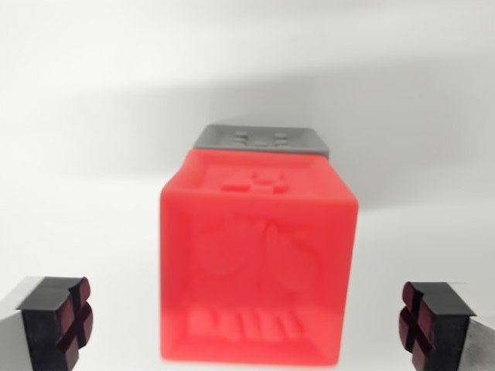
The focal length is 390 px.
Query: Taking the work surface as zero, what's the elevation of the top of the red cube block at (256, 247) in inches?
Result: 4.1 inches.
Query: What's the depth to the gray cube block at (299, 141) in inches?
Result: 7.3 inches.
